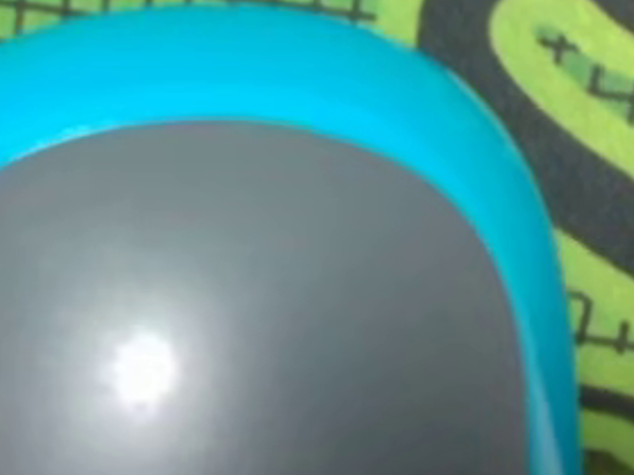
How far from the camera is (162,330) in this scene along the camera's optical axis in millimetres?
83

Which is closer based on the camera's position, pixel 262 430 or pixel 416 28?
pixel 262 430

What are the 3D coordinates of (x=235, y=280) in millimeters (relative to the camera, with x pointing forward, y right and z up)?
(84, -5, -3)

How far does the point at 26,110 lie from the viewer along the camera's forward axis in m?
0.086

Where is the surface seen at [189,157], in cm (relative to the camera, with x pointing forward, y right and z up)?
(8.5, -0.8, 0.5)

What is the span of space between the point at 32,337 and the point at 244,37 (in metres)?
0.024

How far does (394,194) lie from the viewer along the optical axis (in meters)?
0.088

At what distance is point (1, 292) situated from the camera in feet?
0.273

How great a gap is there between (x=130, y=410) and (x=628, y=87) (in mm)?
60

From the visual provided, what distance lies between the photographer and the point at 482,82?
0.398 feet

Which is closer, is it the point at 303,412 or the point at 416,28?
the point at 303,412

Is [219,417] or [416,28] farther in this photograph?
[416,28]

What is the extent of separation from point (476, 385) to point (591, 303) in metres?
0.041

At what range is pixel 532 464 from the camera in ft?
0.296

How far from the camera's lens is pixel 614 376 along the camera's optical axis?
0.423 feet

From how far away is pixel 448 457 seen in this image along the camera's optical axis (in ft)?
0.286

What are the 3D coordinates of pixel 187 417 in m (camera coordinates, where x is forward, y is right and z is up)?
(0.083, -0.008, -0.011)

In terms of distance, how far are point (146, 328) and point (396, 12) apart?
47 mm

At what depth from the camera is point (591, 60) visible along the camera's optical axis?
0.401 ft
